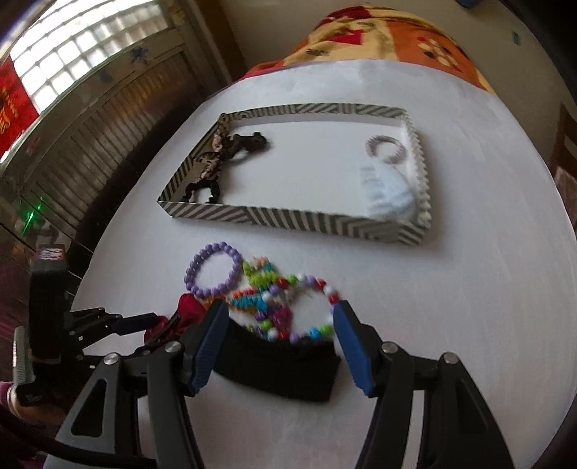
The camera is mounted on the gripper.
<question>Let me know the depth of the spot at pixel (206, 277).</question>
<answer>approximately 23.2 cm</answer>
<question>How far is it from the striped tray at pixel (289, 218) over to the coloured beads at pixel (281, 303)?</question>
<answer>approximately 8.1 cm</answer>
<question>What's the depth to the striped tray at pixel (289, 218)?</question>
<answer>approximately 21.2 cm</answer>
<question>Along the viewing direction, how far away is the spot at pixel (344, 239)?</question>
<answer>approximately 21.2 cm</answer>
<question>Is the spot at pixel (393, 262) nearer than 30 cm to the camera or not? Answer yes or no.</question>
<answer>yes</answer>
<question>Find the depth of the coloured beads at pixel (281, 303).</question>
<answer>approximately 19.0 cm</answer>
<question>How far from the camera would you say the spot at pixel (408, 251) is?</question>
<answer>approximately 18.8 cm</answer>
